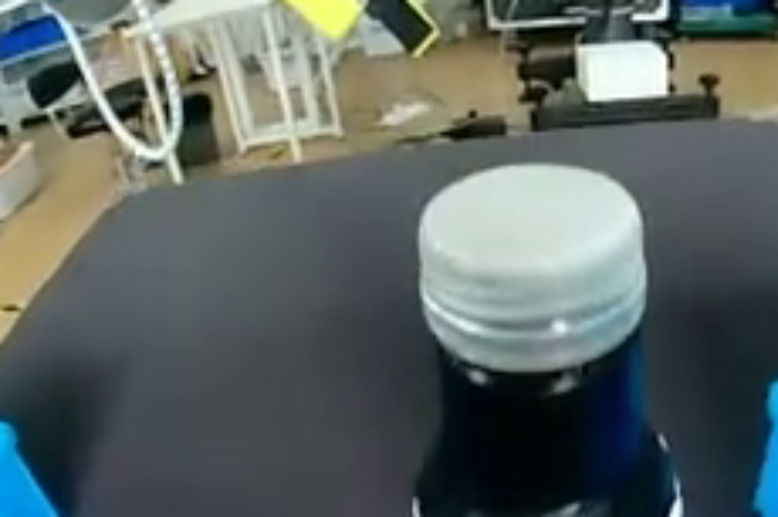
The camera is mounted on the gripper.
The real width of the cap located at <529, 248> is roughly 37 millimetres.
